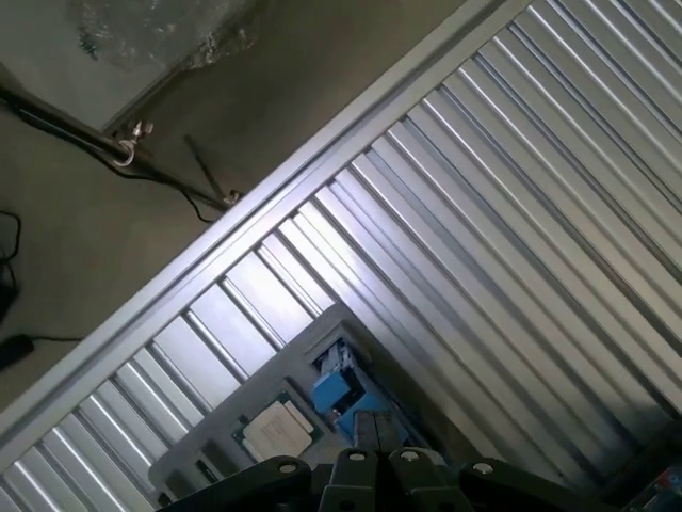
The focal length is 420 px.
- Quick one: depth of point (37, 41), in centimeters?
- 108.6 cm
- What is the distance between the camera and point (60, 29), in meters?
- 1.086 m
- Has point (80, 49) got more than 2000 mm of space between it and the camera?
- no
